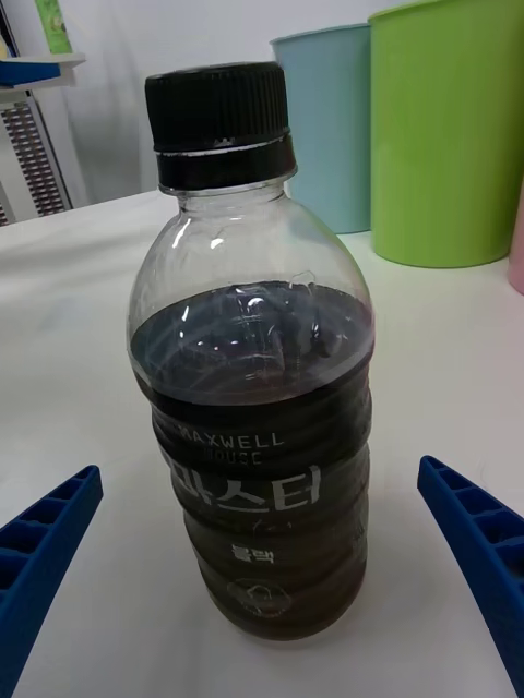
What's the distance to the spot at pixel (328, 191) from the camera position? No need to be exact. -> roughly 53 centimetres
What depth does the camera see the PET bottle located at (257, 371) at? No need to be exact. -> roughly 10 centimetres
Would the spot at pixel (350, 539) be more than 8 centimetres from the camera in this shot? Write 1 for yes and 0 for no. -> 1
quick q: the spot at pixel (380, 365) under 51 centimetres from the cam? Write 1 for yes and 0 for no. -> 1
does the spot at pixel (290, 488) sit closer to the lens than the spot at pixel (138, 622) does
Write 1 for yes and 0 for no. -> 1
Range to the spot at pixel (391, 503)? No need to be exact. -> roughly 21 centimetres
